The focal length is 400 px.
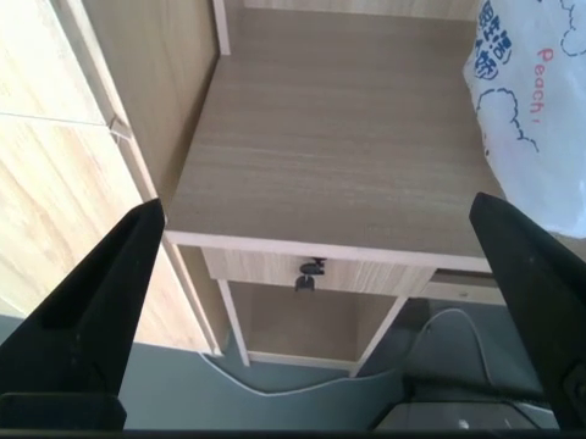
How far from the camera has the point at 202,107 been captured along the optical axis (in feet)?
1.960

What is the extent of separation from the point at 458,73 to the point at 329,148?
0.265 meters

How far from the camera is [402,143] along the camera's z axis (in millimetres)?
536

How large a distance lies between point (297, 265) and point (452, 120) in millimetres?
297

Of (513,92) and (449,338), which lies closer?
(513,92)

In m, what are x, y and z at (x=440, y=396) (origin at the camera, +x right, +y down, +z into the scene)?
(0.374, 0.457, 1.040)

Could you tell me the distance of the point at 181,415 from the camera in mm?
984

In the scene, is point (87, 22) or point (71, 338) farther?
point (87, 22)

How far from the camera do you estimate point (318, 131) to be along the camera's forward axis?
1.777ft

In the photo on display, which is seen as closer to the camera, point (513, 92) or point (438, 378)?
point (513, 92)

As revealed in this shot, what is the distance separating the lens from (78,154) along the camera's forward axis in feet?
1.344

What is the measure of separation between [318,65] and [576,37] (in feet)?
1.091

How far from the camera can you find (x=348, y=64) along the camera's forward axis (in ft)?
2.071

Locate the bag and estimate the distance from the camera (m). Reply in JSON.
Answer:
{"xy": [559, 110], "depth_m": 0.410}

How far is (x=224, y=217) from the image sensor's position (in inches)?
17.82

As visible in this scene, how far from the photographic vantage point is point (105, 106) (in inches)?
14.27

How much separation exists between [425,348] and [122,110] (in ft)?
3.289

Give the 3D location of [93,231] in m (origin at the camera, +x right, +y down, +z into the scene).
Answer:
(-0.276, 0.017, 0.542)
